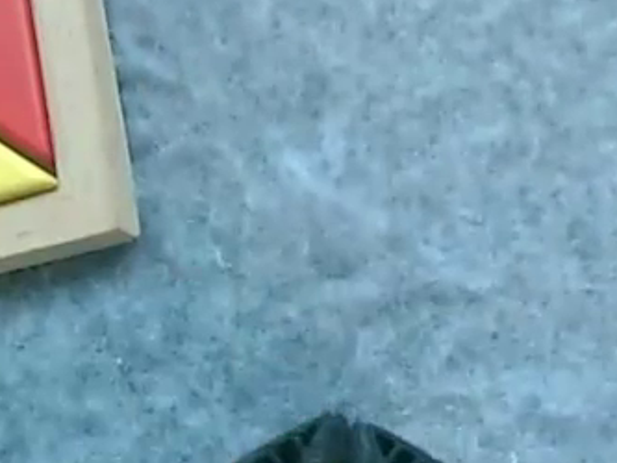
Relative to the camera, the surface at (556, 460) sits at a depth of 12.5 centimetres.
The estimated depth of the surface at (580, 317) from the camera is 12.8 centimetres.
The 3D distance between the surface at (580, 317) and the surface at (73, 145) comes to 8.8 centimetres.
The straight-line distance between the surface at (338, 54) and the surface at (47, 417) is 7.9 centimetres.
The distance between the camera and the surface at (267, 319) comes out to 14.0 centimetres.
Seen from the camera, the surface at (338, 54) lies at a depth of 14.7 centimetres.
